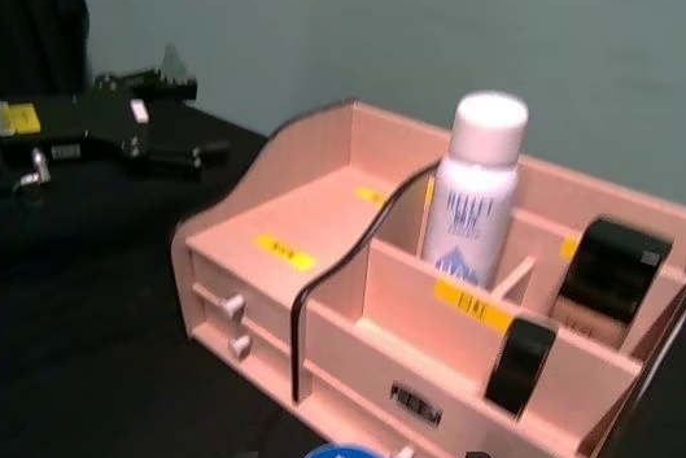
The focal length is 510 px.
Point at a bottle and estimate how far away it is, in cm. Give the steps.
Location: (468, 216)
Edge pixels: (457, 277), (494, 93)
Span in the image = sqrt((494 - 457)**2 + (277 - 93)**2) = 188 px
Physical span ~ 9.8 cm
Distance = focal length * physical span / span in the image = 510 * 9.8 / 188 = 26.6 cm
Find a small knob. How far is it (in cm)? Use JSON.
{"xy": [239, 344], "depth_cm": 34.8}
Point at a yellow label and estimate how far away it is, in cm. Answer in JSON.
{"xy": [298, 260], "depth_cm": 32.8}
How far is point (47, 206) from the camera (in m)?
0.523
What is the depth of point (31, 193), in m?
0.343
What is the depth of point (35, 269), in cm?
44.3
